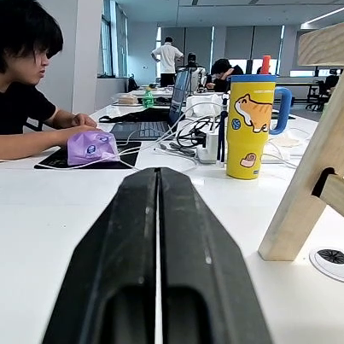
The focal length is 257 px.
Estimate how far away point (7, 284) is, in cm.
26.0
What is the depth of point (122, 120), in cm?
123.6
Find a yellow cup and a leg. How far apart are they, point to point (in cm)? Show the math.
Yellow cup: at (253, 126), depth: about 50.4 cm
Leg: at (324, 165), depth: about 22.2 cm
Difference in the image plane: about 8.3 cm
Depth difference = 50.4 - 22.2 = 28.2 cm
Straight-line distance = sqrt(difference in the image plane^2 + depth difference^2) = sqrt(8.3^2 + 28.2^2) = 29.4 cm
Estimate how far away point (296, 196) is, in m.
0.248
